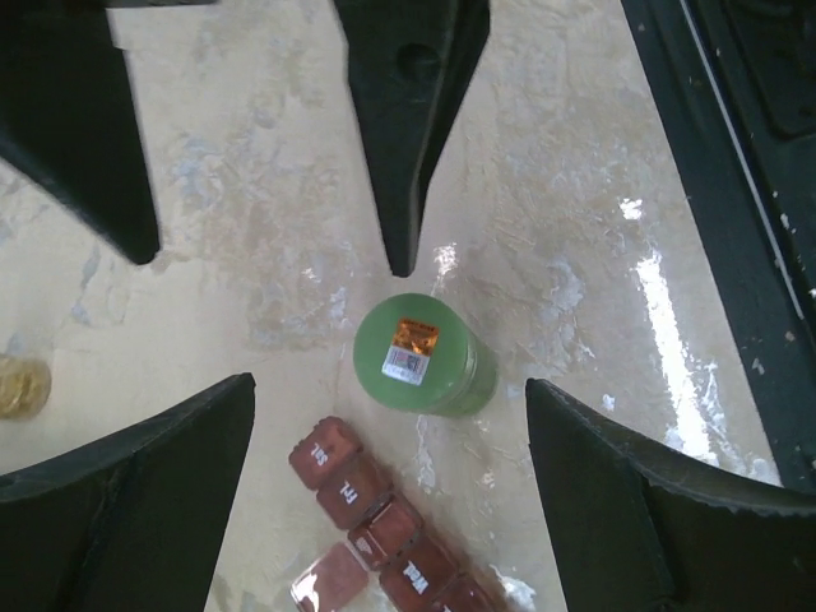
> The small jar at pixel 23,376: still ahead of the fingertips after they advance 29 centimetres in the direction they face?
nope
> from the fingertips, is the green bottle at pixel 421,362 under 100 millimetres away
yep
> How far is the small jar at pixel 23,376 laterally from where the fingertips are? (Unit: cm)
28.9 left
